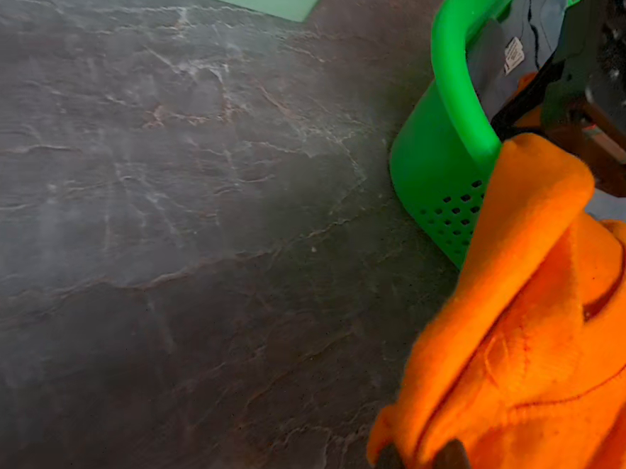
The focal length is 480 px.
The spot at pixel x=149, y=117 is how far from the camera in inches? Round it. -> Approximately 9 in
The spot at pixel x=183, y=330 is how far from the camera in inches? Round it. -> Approximately 8 in
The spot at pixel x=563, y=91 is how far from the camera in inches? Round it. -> Approximately 6 in
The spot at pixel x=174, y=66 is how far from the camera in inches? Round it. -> Approximately 9 in
